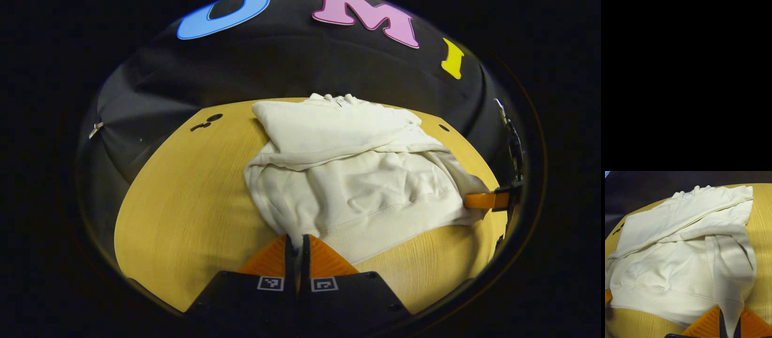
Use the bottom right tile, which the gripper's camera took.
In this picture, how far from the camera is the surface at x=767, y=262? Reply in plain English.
The estimated depth of the surface at x=767, y=262 from the camera is 15.1 cm.
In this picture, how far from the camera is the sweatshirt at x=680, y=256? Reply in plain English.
The estimated depth of the sweatshirt at x=680, y=256 from the camera is 20.6 cm.
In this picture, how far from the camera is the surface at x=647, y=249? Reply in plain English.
The estimated depth of the surface at x=647, y=249 from the camera is 26.7 cm.
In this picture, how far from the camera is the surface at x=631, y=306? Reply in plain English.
The estimated depth of the surface at x=631, y=306 from the camera is 18.0 cm.
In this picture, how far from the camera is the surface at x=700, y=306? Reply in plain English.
The estimated depth of the surface at x=700, y=306 from the camera is 14.3 cm.
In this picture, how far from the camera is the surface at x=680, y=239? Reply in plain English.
The estimated depth of the surface at x=680, y=239 from the camera is 23.3 cm.
